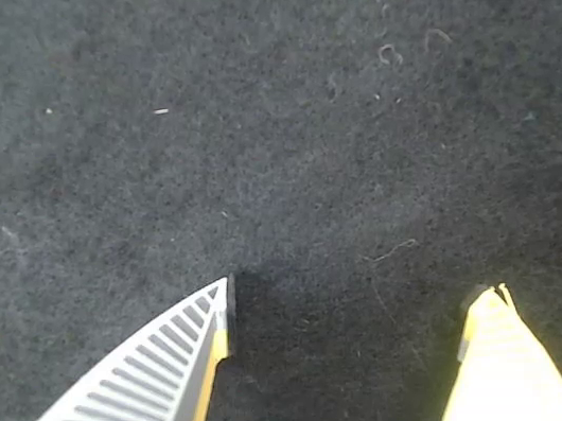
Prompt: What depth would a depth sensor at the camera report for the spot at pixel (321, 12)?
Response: Around 11.5 cm.

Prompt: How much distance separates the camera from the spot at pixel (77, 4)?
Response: The depth is 11.4 cm.

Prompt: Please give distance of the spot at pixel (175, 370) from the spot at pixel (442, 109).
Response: Looks like 8.5 cm.

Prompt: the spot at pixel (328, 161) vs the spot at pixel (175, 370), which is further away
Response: The spot at pixel (328, 161) is the farther one.

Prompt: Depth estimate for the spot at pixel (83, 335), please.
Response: Maybe 12.3 cm.

